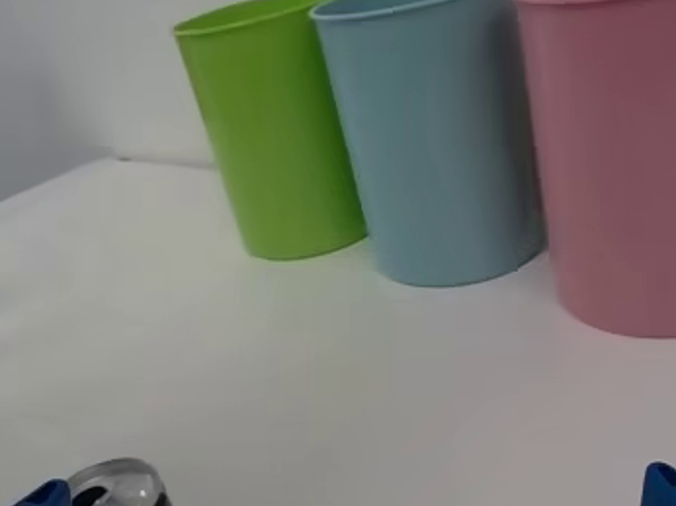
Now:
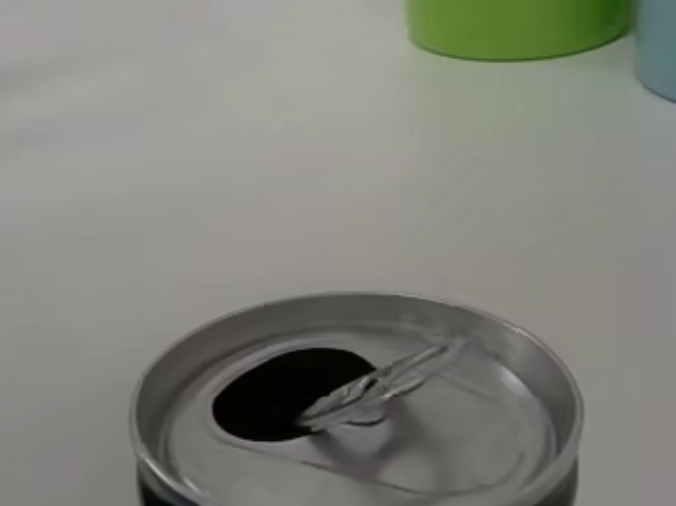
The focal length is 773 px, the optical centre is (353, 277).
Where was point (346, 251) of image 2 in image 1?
[181, 408]
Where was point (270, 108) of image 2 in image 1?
[147, 313]
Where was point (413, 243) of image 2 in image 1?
[219, 398]
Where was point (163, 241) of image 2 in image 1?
[77, 417]
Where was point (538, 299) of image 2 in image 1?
[278, 422]
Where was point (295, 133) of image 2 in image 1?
[161, 331]
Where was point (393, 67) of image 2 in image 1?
[229, 270]
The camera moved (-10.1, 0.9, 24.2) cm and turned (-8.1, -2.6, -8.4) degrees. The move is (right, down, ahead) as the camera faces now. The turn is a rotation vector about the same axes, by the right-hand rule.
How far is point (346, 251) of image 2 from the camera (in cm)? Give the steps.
In image 1: (181, 408)
Lens distortion: small
Corrected for the turn = (181, 408) rotated by (8.1, 2.6, 8.4) degrees = (210, 274)
Parallax in x = 210 - 346 = -136 px
Pixels from centre = 210 - 353 = -143 px
Depth = (focal length * move right - pixels from centre * move ahead) / parallax = (773 * (-10.1) - (-143) * 24.2) / (-136) = (-7807.3 - (-3460.6)) / (-136) = -4346.7 / (-136) = 32.0 cm
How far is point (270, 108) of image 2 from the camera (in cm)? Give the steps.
In image 1: (147, 313)
Lens distortion: small
Corrected for the turn = (147, 313) rotated by (8.1, 2.6, 8.4) degrees = (188, 176)
Parallax in x = 188 - 270 = -82 px
Pixels from centre = 188 - 353 = -165 px
Depth = (focal length * move right - pixels from centre * move ahead) / parallax = (773 * (-10.1) - (-165) * 24.2) / (-82) = (-7807.3 - (-3993)) / (-82) = -3814.3 / (-82) = 46.5 cm
